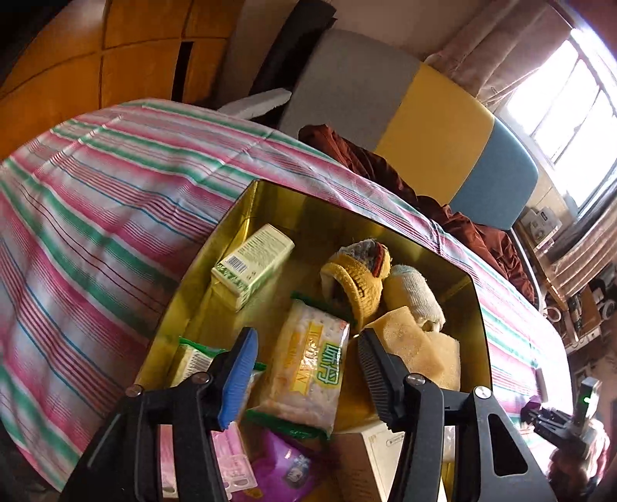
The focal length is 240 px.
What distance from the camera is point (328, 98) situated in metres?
0.709

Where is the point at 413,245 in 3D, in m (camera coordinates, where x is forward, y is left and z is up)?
(0.239, -0.116, 0.026)

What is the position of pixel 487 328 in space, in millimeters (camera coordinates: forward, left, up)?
(292, -292, -94)

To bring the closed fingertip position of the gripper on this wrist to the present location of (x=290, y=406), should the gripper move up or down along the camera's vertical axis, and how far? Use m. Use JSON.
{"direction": "down", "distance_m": 0.050}

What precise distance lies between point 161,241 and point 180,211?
4.4 centimetres

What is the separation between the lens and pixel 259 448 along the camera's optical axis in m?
0.112

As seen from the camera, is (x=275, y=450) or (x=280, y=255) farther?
(x=280, y=255)

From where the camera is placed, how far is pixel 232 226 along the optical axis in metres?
0.197

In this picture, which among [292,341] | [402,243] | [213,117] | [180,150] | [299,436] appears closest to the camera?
[299,436]

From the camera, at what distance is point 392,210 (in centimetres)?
35.6

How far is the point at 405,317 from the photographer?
0.168 m

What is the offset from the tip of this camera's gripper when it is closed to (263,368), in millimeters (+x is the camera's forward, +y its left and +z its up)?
(19, 29, -32)

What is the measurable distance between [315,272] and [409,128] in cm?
79.9

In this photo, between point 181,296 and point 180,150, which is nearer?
point 181,296

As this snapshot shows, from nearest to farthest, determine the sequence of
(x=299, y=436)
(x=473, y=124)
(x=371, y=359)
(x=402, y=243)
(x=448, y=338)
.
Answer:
(x=371, y=359)
(x=299, y=436)
(x=448, y=338)
(x=402, y=243)
(x=473, y=124)

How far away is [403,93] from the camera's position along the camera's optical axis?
0.635 meters

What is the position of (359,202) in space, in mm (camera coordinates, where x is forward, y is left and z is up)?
(340, -80, 101)

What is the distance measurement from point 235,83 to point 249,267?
50.45 inches

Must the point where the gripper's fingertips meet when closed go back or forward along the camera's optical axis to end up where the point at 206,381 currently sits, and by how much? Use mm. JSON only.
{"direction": "back", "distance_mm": 61}

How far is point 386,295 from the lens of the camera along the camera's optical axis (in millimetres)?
224

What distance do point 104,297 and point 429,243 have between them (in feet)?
1.401

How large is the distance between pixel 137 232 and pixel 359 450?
262 mm

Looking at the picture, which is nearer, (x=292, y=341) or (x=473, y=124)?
(x=292, y=341)

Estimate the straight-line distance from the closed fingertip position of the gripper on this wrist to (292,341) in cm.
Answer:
3.8

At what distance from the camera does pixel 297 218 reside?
0.792 feet

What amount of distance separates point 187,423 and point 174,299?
0.089 m

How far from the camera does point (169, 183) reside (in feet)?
0.789
